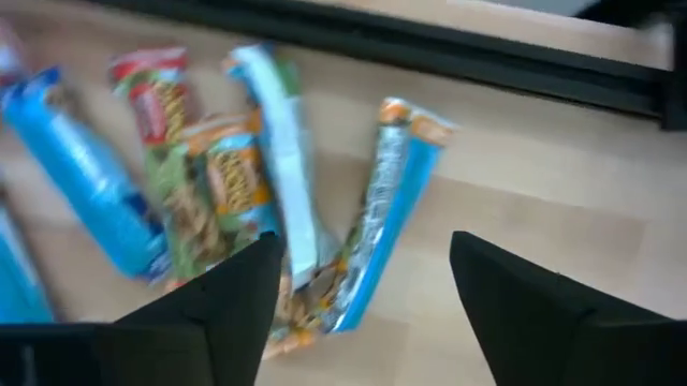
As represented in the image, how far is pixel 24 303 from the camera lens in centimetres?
19.7

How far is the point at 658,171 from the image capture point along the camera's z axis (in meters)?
0.18

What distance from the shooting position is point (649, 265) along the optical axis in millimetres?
186

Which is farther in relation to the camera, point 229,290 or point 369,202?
point 369,202

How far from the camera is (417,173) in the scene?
0.586 feet

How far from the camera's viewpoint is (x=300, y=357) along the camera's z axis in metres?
0.21

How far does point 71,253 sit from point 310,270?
15.6 cm

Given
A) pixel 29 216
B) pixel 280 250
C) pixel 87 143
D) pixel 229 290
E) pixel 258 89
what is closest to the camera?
pixel 229 290

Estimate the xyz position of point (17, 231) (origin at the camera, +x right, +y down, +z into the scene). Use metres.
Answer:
(-0.197, 0.025, 0.212)

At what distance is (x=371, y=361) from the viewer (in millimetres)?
205

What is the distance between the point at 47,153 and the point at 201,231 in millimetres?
95

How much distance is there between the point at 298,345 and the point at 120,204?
0.412 ft

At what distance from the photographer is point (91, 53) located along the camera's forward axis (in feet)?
0.65

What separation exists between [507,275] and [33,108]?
238 millimetres

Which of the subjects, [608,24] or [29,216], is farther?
[29,216]

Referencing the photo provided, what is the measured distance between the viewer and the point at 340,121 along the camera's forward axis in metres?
0.19

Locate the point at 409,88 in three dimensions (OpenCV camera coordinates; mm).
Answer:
(36, -54, 186)
